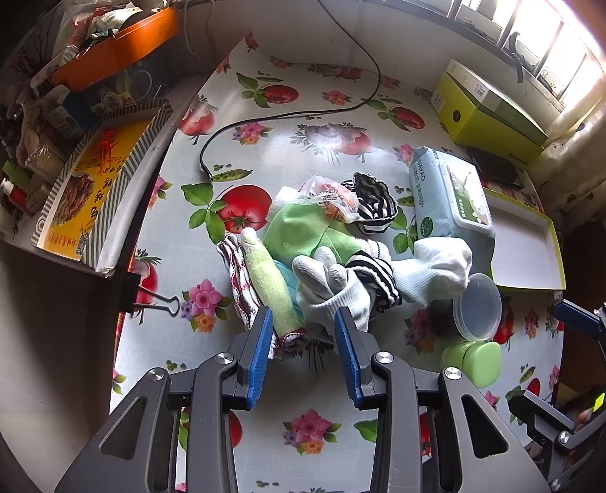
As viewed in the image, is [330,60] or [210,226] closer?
[210,226]

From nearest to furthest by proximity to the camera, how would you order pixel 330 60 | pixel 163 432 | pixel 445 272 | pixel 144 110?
pixel 163 432
pixel 445 272
pixel 144 110
pixel 330 60

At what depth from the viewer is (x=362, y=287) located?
0.17 metres

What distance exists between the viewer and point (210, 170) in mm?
284

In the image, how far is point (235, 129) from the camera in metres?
0.31

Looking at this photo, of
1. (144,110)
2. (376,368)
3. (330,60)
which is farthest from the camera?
(330,60)

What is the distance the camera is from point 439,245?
189 millimetres

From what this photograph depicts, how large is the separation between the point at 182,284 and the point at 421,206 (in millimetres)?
294

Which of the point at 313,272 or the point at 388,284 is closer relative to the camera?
the point at 313,272

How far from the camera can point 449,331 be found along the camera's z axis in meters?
0.23

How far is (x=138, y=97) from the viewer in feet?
1.00

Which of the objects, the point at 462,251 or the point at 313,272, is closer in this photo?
the point at 313,272

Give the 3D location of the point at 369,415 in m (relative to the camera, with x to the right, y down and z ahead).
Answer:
(0.072, 0.170, 0.195)

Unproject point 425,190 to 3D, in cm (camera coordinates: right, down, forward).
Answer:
(15.1, -7.8, 24.7)

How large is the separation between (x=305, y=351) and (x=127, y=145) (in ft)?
1.48

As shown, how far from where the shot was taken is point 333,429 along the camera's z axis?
19.0 centimetres

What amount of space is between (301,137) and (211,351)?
0.30 meters

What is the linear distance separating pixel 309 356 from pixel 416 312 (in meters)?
0.13

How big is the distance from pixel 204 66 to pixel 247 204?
425 millimetres

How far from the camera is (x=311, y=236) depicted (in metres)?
0.20

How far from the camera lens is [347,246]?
0.20 m

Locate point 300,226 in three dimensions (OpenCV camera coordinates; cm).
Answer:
(-0.1, -2.5, 20.9)

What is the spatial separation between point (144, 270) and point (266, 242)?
0.520 feet
